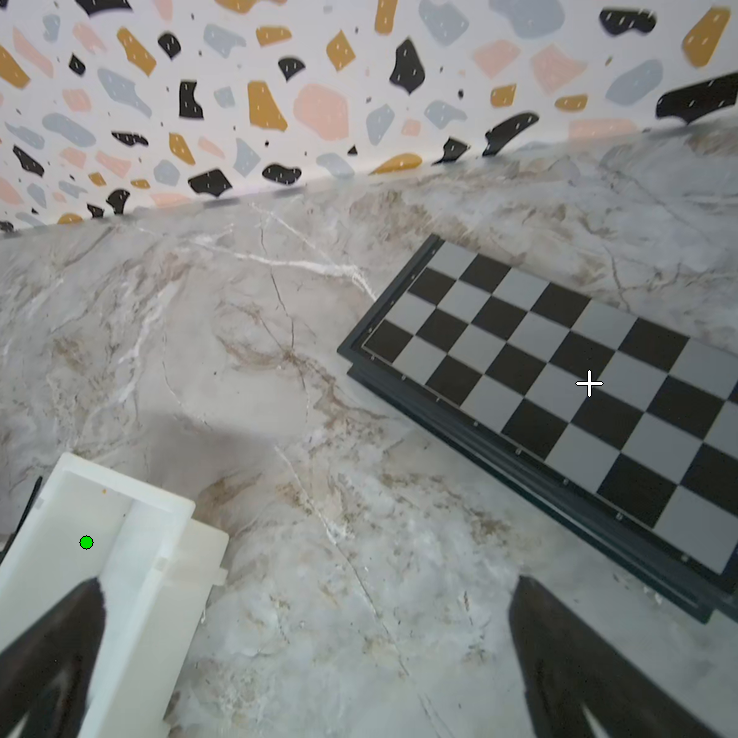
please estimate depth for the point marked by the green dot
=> 0.319 meters
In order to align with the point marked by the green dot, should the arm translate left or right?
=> Left
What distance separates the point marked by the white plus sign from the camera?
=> 0.250 meters
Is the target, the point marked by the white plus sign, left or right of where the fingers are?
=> Right
